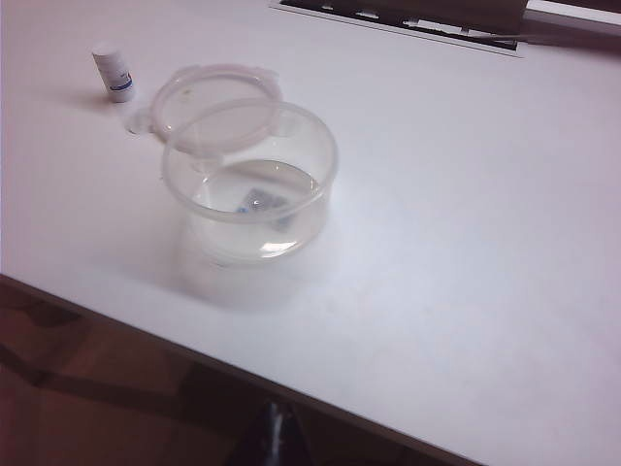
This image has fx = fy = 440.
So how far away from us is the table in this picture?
425 millimeters
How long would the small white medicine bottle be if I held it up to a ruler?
66 millimeters
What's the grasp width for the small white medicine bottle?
33 millimeters
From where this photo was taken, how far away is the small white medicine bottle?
525 millimeters
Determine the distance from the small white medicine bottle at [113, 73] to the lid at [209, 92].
113 millimeters
